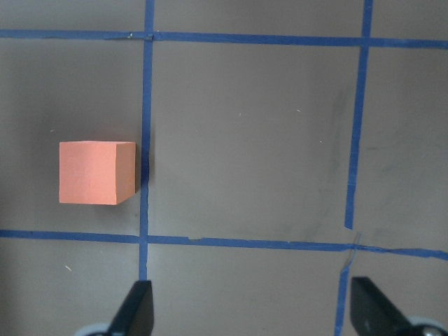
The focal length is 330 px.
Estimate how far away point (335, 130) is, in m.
0.378
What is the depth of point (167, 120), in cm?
38.2
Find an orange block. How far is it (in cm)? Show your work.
Location: (96, 169)
Edge pixels: (59, 172), (134, 172)
Apparent size = 134 - 59 = 75 px
Actual size ~ 7.9 cm
Depth = focal length * actual size / apparent size = 330 * 7.9 / 75 = 34.8 cm
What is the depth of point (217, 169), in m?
0.387
